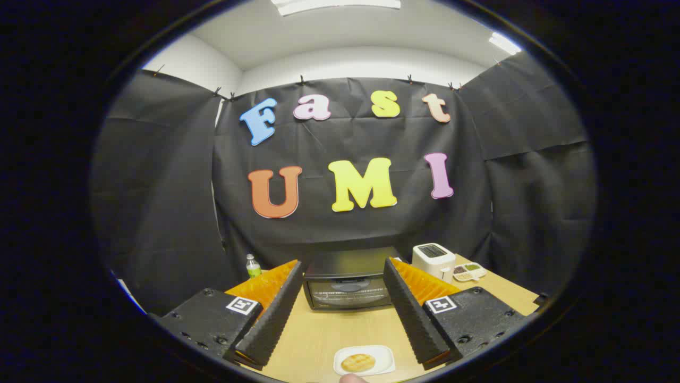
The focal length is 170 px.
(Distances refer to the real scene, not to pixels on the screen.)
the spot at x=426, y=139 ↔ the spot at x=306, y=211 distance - 833 mm.
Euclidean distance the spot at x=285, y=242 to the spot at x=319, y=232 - 194 mm.
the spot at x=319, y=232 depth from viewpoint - 822 mm.
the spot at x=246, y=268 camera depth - 788 mm.
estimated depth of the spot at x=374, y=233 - 832 mm.
